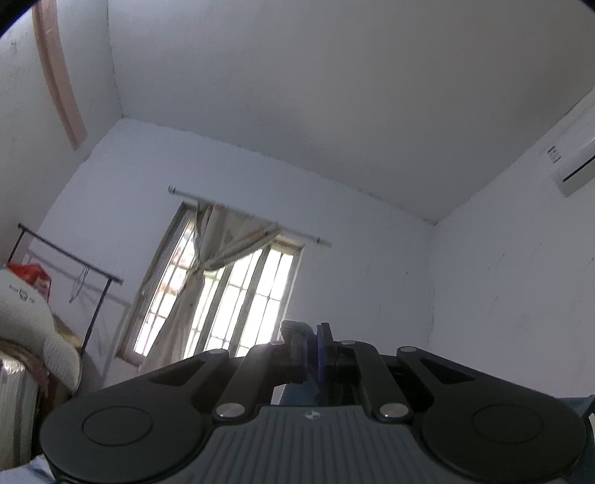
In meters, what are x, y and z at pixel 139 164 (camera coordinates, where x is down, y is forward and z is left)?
(-0.780, 1.824, 1.379)

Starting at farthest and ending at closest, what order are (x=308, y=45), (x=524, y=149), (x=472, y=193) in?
(x=472, y=193), (x=524, y=149), (x=308, y=45)

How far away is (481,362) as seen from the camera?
137.5 cm

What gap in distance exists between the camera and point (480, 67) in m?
1.077

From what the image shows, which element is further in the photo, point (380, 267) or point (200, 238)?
point (380, 267)

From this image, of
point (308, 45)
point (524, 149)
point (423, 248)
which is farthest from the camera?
point (423, 248)

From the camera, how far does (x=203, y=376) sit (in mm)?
73

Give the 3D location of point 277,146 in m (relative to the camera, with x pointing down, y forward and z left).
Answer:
(-0.908, 2.067, 0.269)

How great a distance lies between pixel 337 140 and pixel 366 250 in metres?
0.851

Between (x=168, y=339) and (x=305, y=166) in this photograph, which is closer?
(x=168, y=339)

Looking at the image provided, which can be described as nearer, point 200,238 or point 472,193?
point 200,238

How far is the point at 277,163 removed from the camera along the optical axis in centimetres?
217.4

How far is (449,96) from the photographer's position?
133.5 centimetres

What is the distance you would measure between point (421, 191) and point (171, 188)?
1956mm

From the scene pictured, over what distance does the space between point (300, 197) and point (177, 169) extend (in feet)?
3.303

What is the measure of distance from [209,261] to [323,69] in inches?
54.51

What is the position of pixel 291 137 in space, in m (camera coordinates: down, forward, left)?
(-0.938, 1.960, 0.153)

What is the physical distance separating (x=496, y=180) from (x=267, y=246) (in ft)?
5.984

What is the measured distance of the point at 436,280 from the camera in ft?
7.084

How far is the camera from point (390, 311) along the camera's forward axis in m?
1.919

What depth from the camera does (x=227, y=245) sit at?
69.26 inches

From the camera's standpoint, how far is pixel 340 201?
2.198 m

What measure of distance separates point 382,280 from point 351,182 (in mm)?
852
